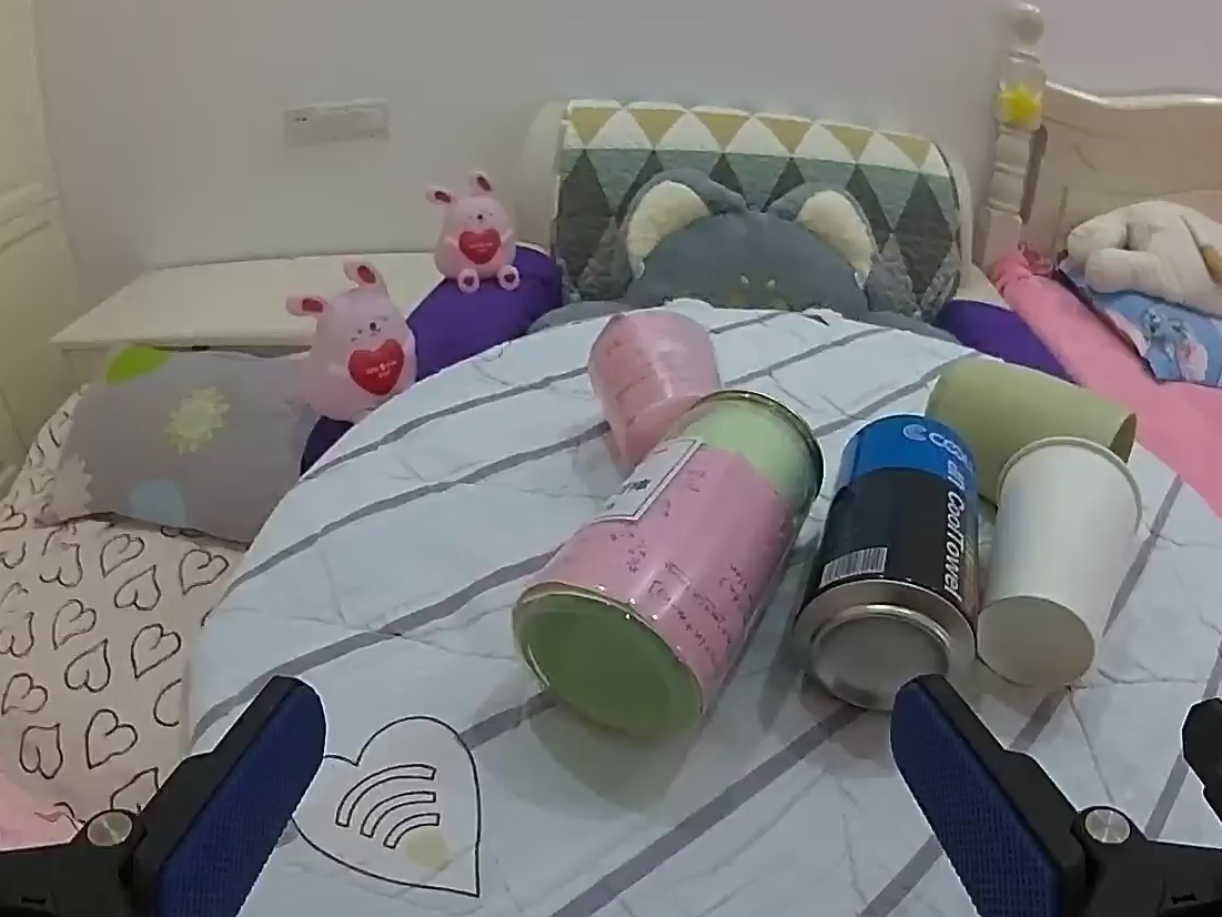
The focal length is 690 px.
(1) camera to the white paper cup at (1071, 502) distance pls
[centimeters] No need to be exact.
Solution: Around 23 cm.
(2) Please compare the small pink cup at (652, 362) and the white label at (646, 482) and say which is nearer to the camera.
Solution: Looks like the white label.
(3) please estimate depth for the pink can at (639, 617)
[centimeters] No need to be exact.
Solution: The camera is 18 cm from the pink can at (639, 617).
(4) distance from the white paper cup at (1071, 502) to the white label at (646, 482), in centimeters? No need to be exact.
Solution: They're about 17 cm apart.
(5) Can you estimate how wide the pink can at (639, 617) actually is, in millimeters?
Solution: Close to 60 mm.
